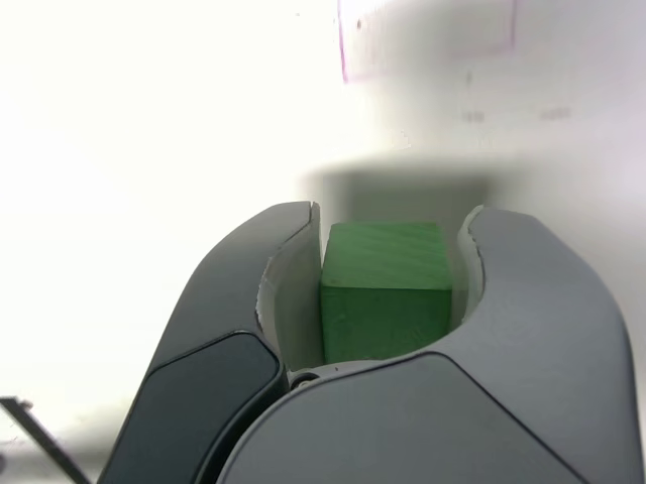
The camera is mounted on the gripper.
<question>Estimate the distance that separates the surface at (82, 408) and the surface at (160, 297). Use a full sentence.</question>
<answer>In the real scene, the surface at (82, 408) and the surface at (160, 297) are separated by 148 millimetres, point to point.</answer>
<question>Depth estimate for the surface at (82, 408), please. Use a full sentence.</question>
<answer>The z-distance from the camera to the surface at (82, 408) is 299 millimetres.</answer>
<question>From this vantage point, how far off is the surface at (160, 297)? Use a full sentence.</question>
<answer>Seen from the camera, the surface at (160, 297) lies at a depth of 229 millimetres.</answer>
<question>What's the camera's distance to the surface at (142, 36)? Use a full sentence.</question>
<answer>The image puts the surface at (142, 36) at a depth of 156 millimetres.</answer>
<question>What's the distance between the surface at (92, 426) and the surface at (626, 15)? Use a full sentence.</question>
<answer>Measured in 3D, the distance from the surface at (92, 426) to the surface at (626, 15) is 402 millimetres.</answer>
<question>I wonder if the surface at (92, 426) is further away from the camera than the surface at (322, 36). Reply YES or NO.</question>
<answer>YES</answer>
<question>Please compute the straight-line distance between the surface at (473, 146) and the surface at (142, 36). Use a full sentence.</question>
<answer>The actual distance between the surface at (473, 146) and the surface at (142, 36) is close to 142 millimetres.</answer>
<question>How far is the surface at (473, 146) from where the picture was taken? Tell me briefly.</question>
<answer>The depth at the surface at (473, 146) is 164 millimetres.</answer>
